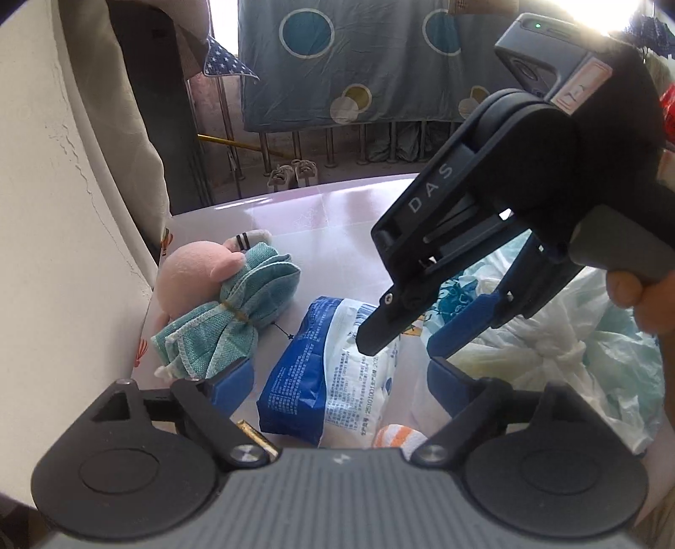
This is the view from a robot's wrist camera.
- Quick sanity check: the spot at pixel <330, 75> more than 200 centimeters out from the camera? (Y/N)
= N
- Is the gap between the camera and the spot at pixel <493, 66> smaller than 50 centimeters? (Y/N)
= N
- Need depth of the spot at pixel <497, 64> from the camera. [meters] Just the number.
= 1.036
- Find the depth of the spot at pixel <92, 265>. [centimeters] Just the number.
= 23.3
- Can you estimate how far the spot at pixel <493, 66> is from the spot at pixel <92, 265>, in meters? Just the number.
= 1.571
